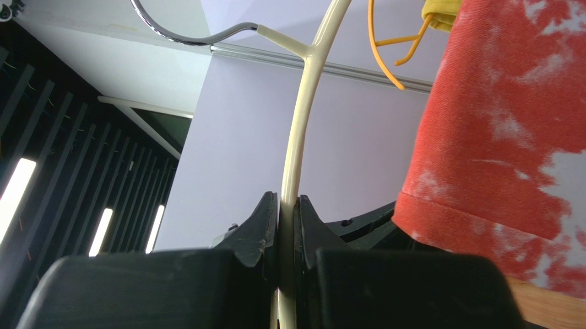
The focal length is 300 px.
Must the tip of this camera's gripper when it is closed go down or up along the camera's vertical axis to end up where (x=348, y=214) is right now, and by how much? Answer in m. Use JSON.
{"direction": "down", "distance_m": 0.147}

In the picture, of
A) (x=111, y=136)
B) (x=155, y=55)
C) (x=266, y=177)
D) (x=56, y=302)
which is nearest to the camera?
(x=56, y=302)

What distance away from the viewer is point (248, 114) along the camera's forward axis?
101.8 centimetres

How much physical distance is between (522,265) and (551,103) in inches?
3.26

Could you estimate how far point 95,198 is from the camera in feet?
7.19

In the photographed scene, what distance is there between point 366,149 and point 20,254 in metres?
2.09

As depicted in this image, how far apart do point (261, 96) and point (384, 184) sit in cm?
51.8

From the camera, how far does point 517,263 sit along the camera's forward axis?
0.14 meters

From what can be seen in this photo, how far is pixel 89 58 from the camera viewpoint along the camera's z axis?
159.5 centimetres

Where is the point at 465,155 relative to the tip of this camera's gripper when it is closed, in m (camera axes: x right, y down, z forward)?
(0.097, -0.022, 0.011)

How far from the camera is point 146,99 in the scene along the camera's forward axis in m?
1.97

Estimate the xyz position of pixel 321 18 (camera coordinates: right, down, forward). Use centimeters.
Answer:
(9.5, -43.1, 87.3)

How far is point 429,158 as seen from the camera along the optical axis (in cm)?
17.1

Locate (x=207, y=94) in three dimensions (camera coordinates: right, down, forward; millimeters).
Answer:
(-287, -241, 1031)

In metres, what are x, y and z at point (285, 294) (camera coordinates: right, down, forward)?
(-0.001, 0.048, 0.109)

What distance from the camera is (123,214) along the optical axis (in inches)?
101.99

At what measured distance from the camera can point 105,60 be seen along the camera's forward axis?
1584 millimetres

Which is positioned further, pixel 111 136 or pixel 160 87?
pixel 111 136

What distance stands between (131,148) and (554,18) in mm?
2887

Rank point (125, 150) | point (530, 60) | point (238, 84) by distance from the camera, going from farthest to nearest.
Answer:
point (125, 150) > point (238, 84) > point (530, 60)

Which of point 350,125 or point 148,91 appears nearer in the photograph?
point 350,125

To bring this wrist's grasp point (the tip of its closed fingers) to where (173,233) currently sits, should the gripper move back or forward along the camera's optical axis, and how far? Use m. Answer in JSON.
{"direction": "forward", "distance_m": 0.750}

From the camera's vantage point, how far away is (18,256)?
174.0cm

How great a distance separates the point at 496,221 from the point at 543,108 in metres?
0.06

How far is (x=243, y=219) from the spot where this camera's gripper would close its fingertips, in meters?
0.80

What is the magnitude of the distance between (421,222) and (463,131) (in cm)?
5.6

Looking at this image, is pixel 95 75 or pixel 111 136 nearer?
pixel 95 75
